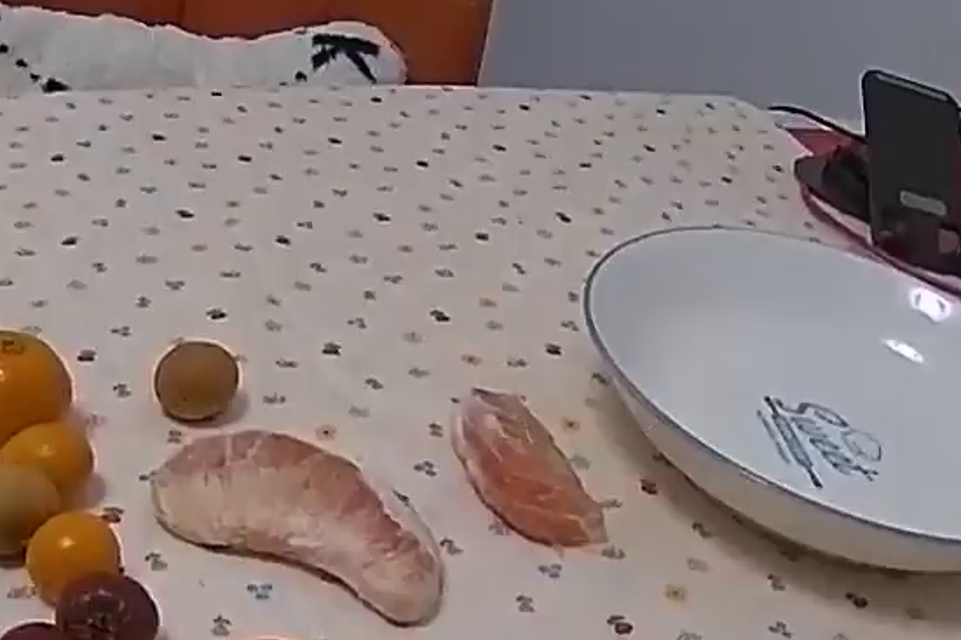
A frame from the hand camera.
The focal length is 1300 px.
Would the NumPy slice img[:, :img.shape[1] // 2] include the long peeled pomelo wedge?
yes
Want the long peeled pomelo wedge farther from the image centre? Push it from which side, left or right?
right
